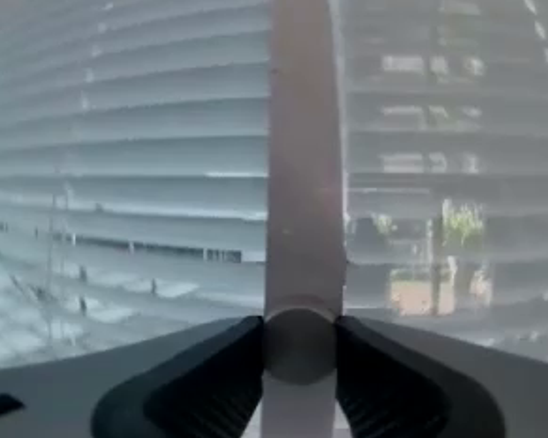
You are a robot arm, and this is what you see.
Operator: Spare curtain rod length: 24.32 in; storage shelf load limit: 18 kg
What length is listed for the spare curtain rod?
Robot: The spare curtain rod is listed as 24.32 in long.
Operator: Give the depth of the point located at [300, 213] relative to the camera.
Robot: ~0.114 meters
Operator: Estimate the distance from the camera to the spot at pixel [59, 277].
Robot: ~0.177 meters
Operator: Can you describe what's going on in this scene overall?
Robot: A gripper with two dark fingers is pointed at a window covered by pale horizontal blinds. A vertical frame bar runs down the middle, and bits of the bright outdoors, including some greenery, show through the slats.
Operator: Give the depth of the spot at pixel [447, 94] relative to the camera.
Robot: ~0.139 meters
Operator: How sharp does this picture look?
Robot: Fairly soft and blurry
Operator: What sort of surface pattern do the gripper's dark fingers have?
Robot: Their inner faces look ribbed, with fine parallel ridges.
